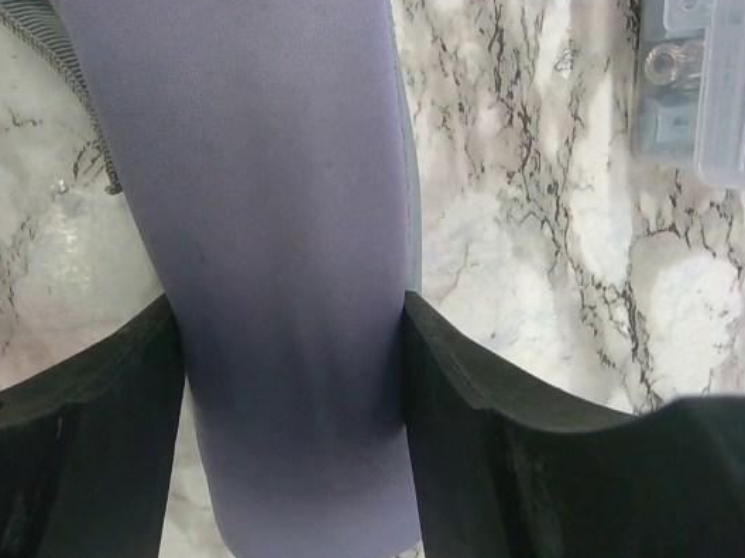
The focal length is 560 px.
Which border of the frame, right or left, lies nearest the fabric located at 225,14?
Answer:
Left
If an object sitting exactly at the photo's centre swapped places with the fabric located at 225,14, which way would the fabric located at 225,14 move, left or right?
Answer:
Right
